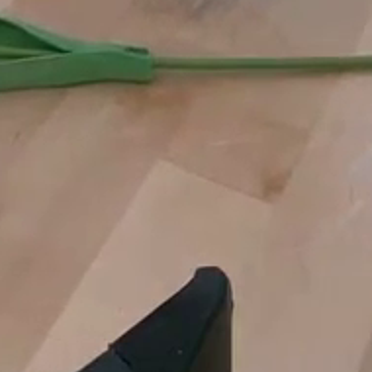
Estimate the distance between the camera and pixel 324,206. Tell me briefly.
Estimated at 222mm.
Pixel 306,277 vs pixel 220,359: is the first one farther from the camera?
Yes.
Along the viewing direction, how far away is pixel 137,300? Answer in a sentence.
It's 208mm away.
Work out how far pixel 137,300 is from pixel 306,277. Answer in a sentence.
The distance is about 56mm.
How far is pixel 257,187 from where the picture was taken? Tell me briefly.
About 228mm.
